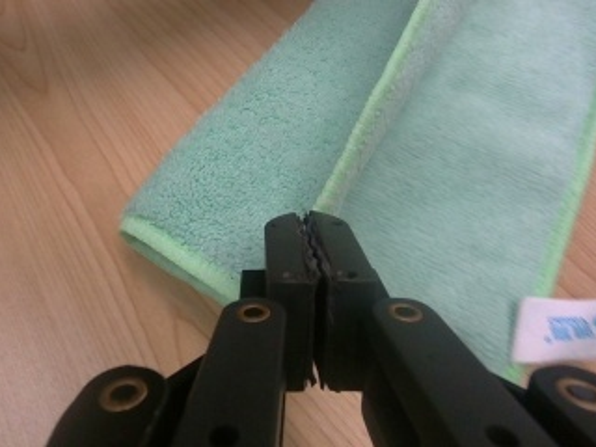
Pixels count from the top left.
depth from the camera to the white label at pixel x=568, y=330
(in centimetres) It's roughly 14.8 centimetres from the lens.
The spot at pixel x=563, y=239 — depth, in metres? About 0.165 metres.
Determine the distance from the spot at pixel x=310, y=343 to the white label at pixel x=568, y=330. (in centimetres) Just about 11.8 centimetres.
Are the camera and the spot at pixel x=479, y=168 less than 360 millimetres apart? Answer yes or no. yes
